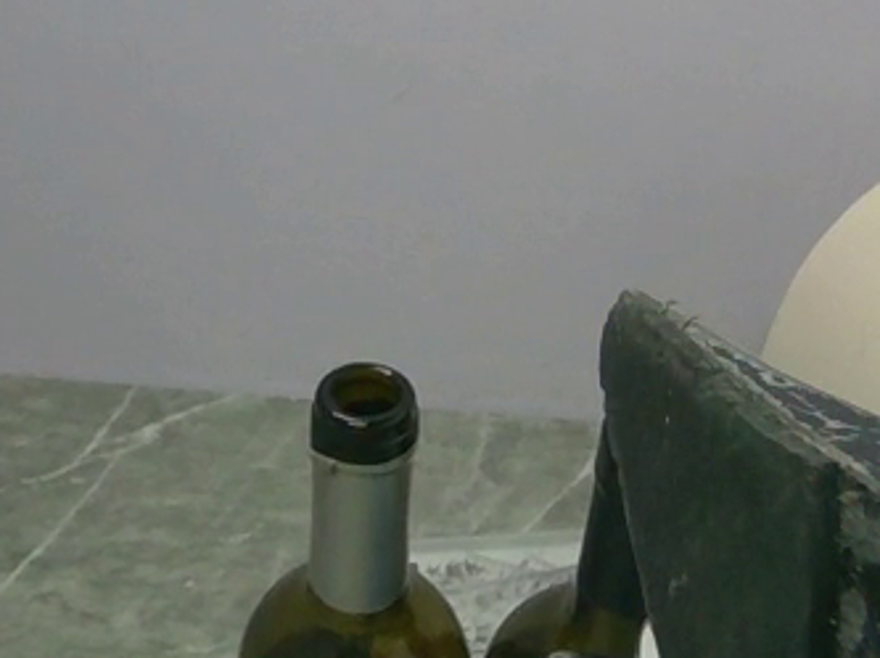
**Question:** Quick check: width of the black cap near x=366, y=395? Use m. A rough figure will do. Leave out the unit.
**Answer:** 0.03

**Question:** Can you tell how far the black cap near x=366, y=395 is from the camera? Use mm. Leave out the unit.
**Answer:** 307

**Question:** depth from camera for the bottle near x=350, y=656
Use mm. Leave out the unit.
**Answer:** 329

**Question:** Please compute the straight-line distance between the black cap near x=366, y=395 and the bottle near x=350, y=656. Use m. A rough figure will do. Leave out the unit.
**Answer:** 0.08

